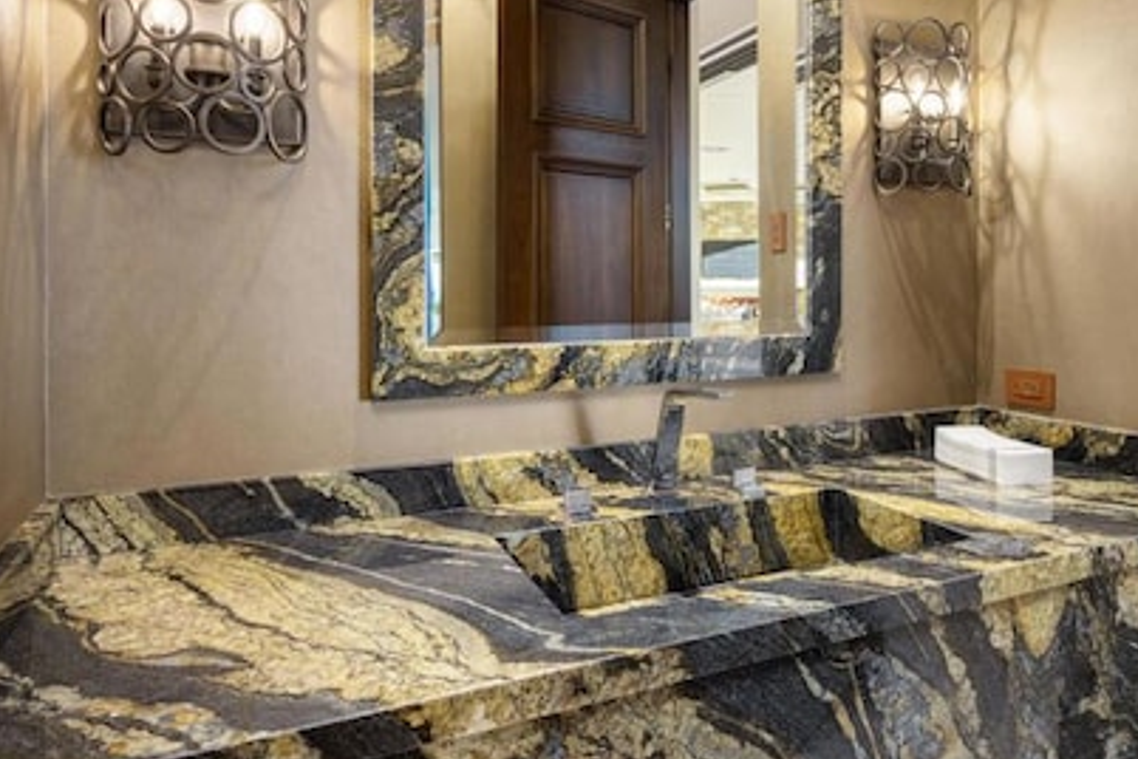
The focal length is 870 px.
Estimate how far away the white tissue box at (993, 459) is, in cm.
164.7
